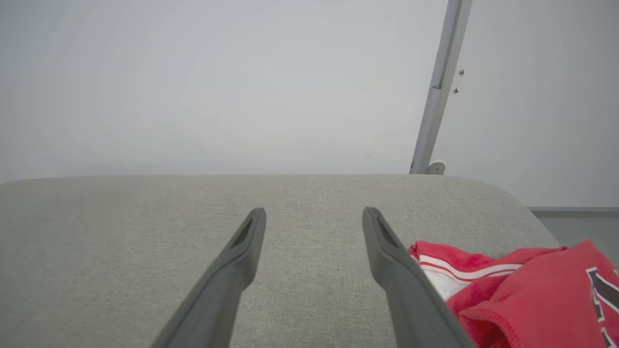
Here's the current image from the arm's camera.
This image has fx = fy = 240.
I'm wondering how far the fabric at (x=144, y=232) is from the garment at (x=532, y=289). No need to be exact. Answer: 405mm
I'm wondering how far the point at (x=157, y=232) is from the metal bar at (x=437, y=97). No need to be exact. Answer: 612mm
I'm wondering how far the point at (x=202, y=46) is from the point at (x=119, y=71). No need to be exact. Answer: 198mm
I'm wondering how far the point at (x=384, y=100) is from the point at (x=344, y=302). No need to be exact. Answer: 411mm
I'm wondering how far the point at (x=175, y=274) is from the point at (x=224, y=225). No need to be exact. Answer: 79mm
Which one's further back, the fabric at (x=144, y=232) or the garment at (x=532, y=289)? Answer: the fabric
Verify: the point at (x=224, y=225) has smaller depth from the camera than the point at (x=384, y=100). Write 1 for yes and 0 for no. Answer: 1
